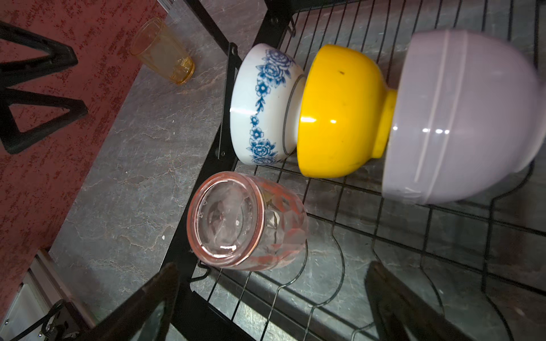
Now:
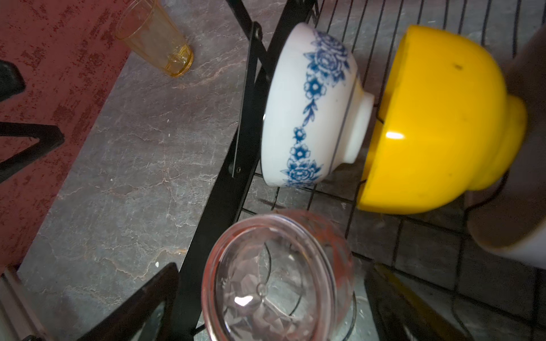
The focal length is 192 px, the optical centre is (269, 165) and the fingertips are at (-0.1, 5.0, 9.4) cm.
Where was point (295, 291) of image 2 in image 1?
[245, 221]
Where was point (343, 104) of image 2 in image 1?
[285, 99]
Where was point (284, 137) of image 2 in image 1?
[245, 123]
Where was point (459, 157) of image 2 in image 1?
[347, 130]
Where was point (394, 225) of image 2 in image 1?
[338, 192]
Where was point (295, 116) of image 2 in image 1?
[250, 108]
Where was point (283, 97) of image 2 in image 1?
[242, 96]
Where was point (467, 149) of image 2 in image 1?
[351, 124]
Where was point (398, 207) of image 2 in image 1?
[323, 169]
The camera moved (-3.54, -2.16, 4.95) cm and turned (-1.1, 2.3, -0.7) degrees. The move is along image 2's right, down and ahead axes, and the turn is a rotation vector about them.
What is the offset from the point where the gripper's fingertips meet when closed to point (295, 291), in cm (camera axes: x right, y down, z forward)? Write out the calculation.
Match in image 1: (245, 221)
Lens distortion: small
Without the rotation = (245, 221) rotated by (1.1, -2.3, 0.7) degrees = (237, 217)
Shift in y = 217 − 291 = -74 px
Pixels from centre = 217 − 165 = 52 px
Depth = (focal length × move down − pixels from centre × move ahead) / shift = (192 × (-2.16) − 52 × 4.95) / (-74) = (-414.72 − 257.4) / (-74) = -672.12 / (-74) = 9.1 cm
Right of the camera ≈ 1.2 cm
Down from the camera ≈ 5.6 cm
Offset = (right, down, depth) − fingertips = (1.2, 5.6, 9.1) − (-0.1, 5.0, 9.4) = (1.3, 0.6, -0.3) cm
Between the fingers? yes
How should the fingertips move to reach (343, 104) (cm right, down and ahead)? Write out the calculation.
Match in image 1: (285, 99)
Lens distortion: small
Without the rotation = (285, 99) rotated by (1.1, -2.3, 0.7) degrees = (278, 95)
Shift in x = 278 − 343 = -65 px
Pixels from centre = 278 − 269 = 9 px
Depth = (focal length × move right − pixels from centre × move ahead) / shift = (192 × (-3.54) − 9 × 4.95) / (-65) = (-679.68 − 44.55) / (-65) = -724.23 / (-65) = 11.1 cm
Right of the camera ≈ 4.3 cm
Down from the camera ≈ -3.4 cm
Offset = (right, down, depth) − fingertips = (4.3, -3.4, 11.1) − (-0.1, 5.0, 9.4) = (4.4, -8.4, 1.7) cm
Between the fingers? no
